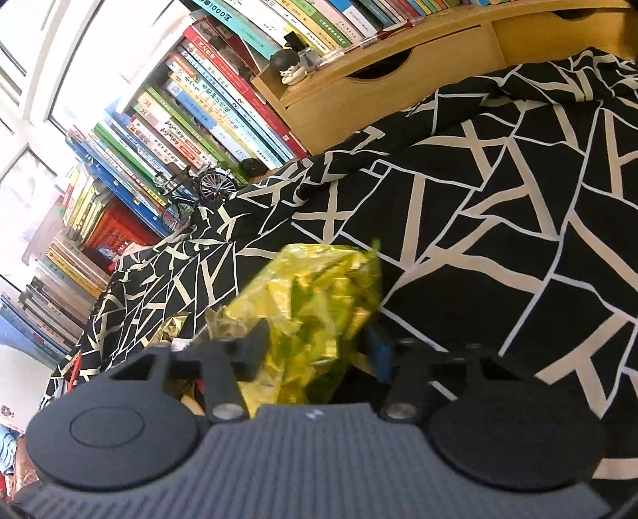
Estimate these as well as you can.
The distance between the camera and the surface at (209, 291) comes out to 32.0 centimeters.
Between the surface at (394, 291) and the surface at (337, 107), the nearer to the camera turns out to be the surface at (394, 291).
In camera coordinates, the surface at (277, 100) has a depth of 30.6 centimeters.
